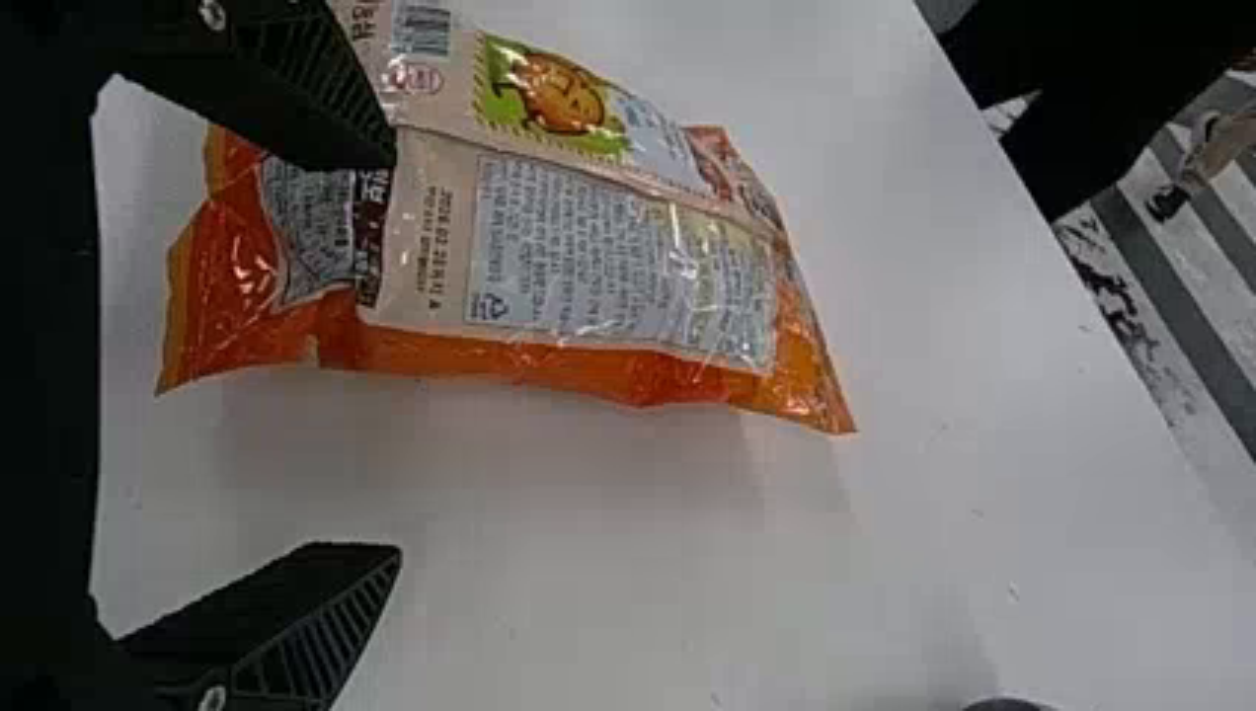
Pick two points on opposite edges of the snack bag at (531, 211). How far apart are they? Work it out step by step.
Physical span: about 20.3 cm
Opposite edges: (211, 191), (782, 227)
Span in pixels = sqrt((782 - 211)^2 + (227 - 191)^2) = 572 px
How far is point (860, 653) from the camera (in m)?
0.242
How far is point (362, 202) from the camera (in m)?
0.174
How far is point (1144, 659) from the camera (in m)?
0.303
